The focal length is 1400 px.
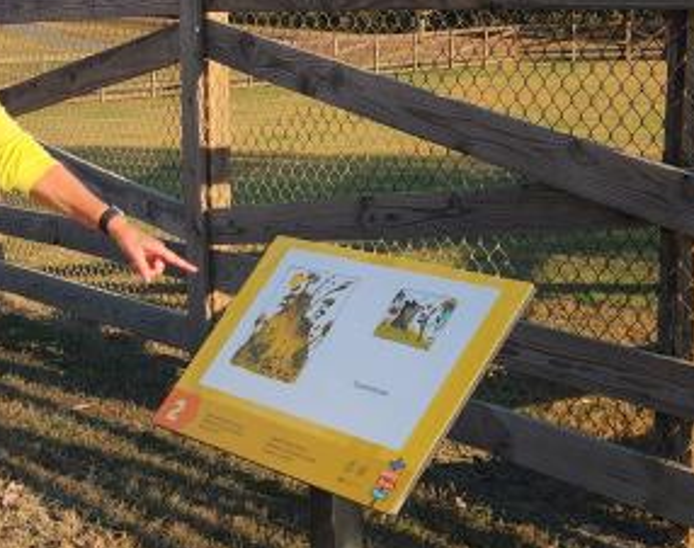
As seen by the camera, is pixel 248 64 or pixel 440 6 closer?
pixel 440 6

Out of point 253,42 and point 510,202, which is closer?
point 510,202

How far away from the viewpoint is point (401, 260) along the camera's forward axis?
3.50 meters

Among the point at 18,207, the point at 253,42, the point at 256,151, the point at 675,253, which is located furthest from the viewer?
the point at 256,151

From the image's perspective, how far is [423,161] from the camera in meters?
13.2

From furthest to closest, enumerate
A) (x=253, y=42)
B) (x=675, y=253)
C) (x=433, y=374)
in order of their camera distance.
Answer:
1. (x=253, y=42)
2. (x=675, y=253)
3. (x=433, y=374)

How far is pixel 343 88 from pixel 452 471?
152cm

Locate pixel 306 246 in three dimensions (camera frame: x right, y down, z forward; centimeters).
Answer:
(-11, -7, 368)

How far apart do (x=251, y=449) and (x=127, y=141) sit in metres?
15.1

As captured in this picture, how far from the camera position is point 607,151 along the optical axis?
4.25 metres

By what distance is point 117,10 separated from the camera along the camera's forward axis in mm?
6618

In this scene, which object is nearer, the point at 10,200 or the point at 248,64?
the point at 248,64

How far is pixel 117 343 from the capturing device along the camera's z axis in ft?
23.7

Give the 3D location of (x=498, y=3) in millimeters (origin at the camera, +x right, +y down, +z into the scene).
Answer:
(482, -872, 4574)

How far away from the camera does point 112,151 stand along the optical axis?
1619 cm

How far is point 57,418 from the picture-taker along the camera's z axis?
5.95 meters

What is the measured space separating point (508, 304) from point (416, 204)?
6.33ft

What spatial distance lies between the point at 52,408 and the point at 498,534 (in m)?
2.27

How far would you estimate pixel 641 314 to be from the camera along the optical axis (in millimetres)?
7636

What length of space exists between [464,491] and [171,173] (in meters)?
8.66

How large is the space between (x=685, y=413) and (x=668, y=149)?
822mm

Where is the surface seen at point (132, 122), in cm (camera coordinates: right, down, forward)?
(-343, -243, 2208)

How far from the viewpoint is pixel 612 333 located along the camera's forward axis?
7402 mm
